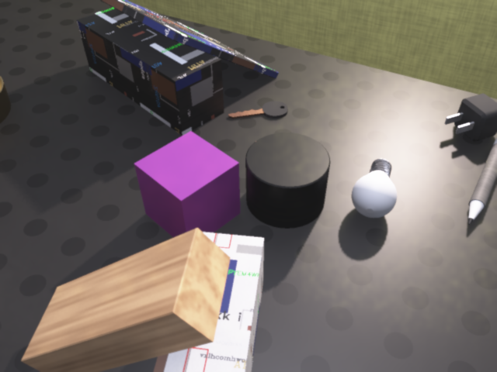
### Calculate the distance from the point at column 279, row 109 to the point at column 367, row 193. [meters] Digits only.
0.131

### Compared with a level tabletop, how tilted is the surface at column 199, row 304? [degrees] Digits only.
54

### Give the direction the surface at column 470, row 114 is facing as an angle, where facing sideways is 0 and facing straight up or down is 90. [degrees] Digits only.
1

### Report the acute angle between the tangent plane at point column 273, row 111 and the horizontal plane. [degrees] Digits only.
1

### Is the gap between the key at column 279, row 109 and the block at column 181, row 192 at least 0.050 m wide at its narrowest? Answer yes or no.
yes

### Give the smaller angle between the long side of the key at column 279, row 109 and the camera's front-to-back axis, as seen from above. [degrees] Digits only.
87

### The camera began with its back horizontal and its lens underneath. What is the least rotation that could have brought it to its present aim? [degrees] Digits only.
46

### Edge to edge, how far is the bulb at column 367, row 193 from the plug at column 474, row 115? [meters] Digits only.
0.072

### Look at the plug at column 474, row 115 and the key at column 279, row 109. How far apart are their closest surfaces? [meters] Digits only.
0.123

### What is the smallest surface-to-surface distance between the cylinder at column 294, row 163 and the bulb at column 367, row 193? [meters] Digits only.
0.016

